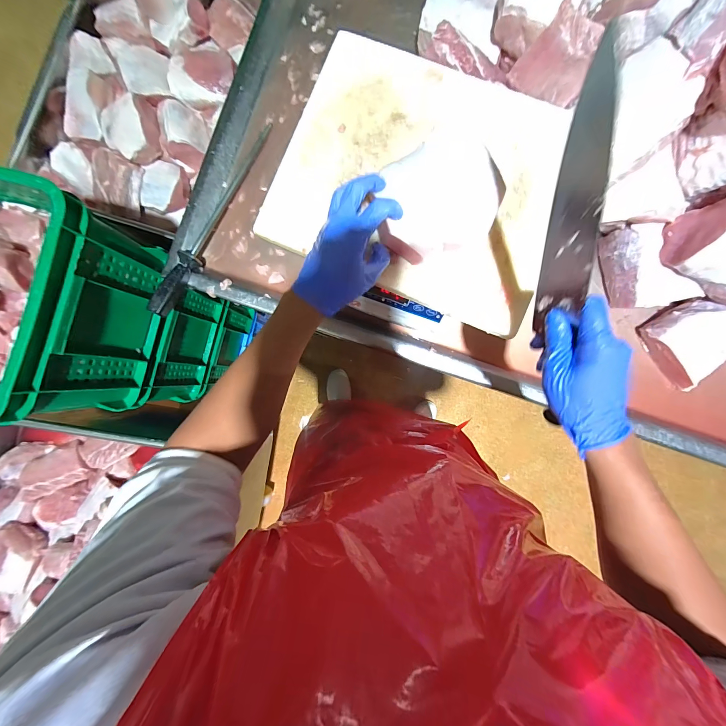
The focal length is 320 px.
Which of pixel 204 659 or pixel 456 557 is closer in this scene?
pixel 204 659

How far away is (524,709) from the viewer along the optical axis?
0.416 ft

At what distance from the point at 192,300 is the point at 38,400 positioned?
410 mm

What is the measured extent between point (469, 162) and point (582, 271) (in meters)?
0.193

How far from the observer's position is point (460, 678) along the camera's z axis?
13.1 cm

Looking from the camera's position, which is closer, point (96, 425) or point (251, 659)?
point (251, 659)

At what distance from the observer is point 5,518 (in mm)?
848

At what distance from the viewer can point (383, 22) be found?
2.094ft

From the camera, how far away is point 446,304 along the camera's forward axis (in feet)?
1.415

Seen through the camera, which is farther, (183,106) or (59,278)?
(183,106)

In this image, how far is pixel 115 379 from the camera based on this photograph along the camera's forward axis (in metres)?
0.639

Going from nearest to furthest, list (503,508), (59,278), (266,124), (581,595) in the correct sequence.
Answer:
(581,595) < (503,508) < (59,278) < (266,124)

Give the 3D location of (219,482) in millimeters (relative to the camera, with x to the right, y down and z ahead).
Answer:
(-133, 111, 296)

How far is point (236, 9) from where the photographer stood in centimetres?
82.9

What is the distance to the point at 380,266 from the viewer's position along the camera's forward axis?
1.248 ft

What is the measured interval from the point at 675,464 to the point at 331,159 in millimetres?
1826

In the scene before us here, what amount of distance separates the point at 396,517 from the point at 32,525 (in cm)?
115.2

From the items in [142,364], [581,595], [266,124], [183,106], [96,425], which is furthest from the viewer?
[96,425]

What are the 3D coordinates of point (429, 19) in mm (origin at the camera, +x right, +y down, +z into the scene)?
(118, -613, 570)

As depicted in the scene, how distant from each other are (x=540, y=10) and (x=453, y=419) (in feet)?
4.000

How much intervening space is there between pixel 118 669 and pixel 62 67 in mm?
1358

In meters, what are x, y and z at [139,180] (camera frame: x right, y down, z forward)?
(-0.565, -0.461, 0.808)

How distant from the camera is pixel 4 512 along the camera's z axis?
845mm
